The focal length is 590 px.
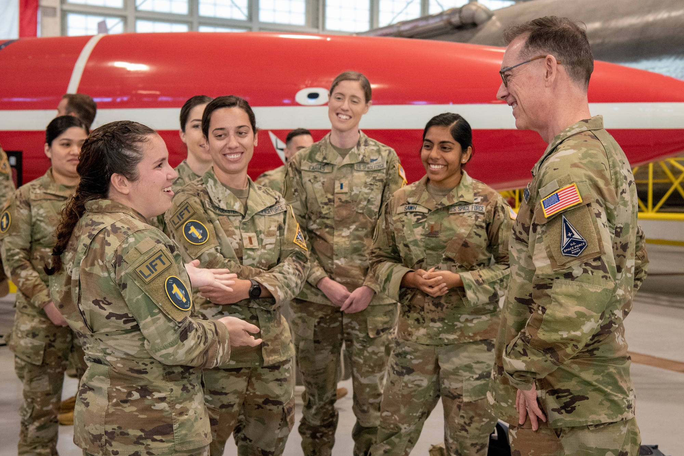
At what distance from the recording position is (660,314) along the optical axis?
642 cm

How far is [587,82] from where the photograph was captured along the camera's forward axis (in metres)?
1.61

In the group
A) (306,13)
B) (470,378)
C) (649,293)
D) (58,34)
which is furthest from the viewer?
(306,13)

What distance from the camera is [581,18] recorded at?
9047 millimetres

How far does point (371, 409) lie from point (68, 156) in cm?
196

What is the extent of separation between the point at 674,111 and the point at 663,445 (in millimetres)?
2982

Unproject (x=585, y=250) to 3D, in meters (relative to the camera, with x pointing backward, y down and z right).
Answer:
(-1.38, 0.05, 0.57)

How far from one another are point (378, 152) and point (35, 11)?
15.4m

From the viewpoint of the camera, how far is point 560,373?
154 centimetres

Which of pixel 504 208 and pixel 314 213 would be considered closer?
pixel 504 208

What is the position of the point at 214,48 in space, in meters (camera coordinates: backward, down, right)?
(-5.05, -1.55, -1.10)

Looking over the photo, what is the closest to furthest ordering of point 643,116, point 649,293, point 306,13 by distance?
point 643,116, point 649,293, point 306,13

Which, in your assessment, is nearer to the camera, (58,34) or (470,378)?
(470,378)

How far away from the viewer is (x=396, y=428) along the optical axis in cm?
240

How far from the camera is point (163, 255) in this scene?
1566mm

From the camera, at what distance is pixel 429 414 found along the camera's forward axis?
97.3 inches

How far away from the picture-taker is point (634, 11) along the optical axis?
28.5ft

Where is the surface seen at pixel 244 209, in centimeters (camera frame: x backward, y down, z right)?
(-235, -8, -39)

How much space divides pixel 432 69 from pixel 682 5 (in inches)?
212

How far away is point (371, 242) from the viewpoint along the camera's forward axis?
3018 millimetres

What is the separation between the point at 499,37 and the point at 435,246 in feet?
26.1

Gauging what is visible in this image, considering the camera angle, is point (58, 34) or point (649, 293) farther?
point (58, 34)

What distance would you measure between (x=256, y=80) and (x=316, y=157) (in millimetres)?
2110
